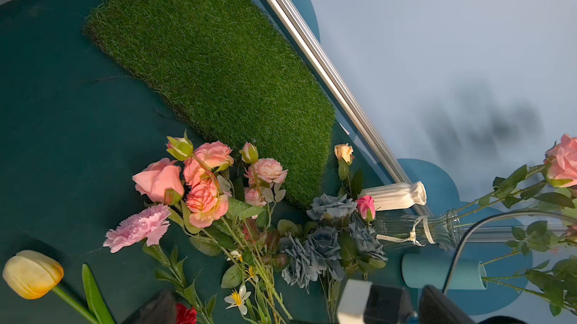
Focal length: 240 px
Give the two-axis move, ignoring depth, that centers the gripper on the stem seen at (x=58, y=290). Left by 9.6 inches / down by 5.6 inches.
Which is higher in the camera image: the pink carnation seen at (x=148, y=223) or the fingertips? The pink carnation seen at (x=148, y=223).
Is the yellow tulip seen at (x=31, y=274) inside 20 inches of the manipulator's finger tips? Yes.
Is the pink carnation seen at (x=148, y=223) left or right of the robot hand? Left.
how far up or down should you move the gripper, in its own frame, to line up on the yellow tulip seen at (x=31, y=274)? Down by 4.4 inches.
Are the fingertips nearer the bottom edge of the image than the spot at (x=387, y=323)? No.
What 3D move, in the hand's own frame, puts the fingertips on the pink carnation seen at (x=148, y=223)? Left by 6.4 inches / down by 3.9 inches / forward by 5.7 inches.
